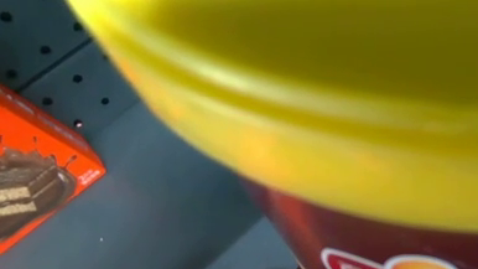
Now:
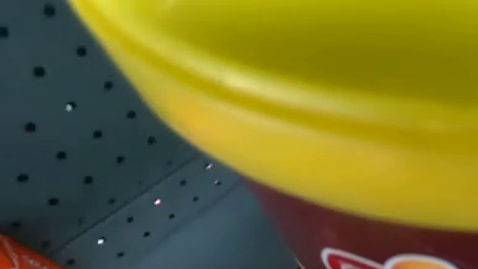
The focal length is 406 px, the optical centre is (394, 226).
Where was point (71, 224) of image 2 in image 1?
[36, 53]
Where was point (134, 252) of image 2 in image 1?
[119, 100]
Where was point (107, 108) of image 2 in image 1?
out of view
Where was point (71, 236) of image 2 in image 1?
[40, 68]
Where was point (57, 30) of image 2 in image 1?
out of view
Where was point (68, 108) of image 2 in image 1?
out of view
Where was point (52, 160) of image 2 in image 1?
out of view
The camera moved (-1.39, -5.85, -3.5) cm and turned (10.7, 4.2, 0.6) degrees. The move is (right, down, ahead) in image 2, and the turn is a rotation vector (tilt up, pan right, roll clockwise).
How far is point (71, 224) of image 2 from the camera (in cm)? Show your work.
Same point in image 1: (36, 53)
Lens distortion: small
Without the rotation = (36, 53) rotated by (-10.7, -4.2, -0.6) degrees = (2, 132)
Shift in y = 132 - 224 = -92 px
Pixels from centre = 132 - 226 = -94 px
Depth = (focal length × move down - pixels from centre × move ahead) / shift = (406 × (-5.85) - (-94) × (-3.5)) / (-92) = (-2375.1 - 329) / (-92) = -2704.1 / (-92) = 29.4 cm
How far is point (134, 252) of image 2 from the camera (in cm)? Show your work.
Same point in image 1: (119, 100)
Lens distortion: small
Without the rotation = (119, 100) rotated by (-10.7, -4.2, -0.6) degrees = (85, 178)
Shift in y = 178 - 252 = -74 px
Pixels from centre = 178 - 226 = -48 px
Depth = (focal length × move down - pixels from centre × move ahead) / shift = (406 × (-5.85) - (-48) × (-3.5)) / (-74) = (-2375.1 - 168) / (-74) = -2543.1 / (-74) = 34.4 cm
